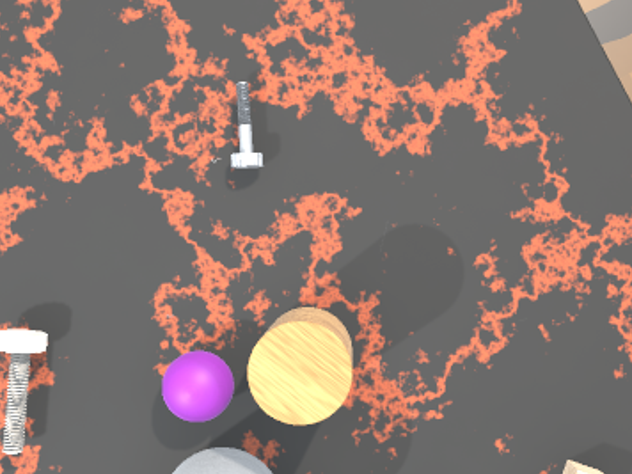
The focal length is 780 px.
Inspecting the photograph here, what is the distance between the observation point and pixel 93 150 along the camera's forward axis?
0.500 meters

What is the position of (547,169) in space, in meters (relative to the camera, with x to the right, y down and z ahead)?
(0.146, -0.042, 0.487)

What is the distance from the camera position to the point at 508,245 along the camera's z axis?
0.489 meters

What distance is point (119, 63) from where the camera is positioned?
19.64 inches

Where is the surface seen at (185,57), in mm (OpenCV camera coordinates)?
(-80, -110, 497)

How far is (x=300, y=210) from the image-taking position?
49.5cm

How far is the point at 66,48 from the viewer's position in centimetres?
50.0

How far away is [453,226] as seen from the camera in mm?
490

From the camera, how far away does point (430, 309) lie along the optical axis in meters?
0.491

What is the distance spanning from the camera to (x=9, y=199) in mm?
503

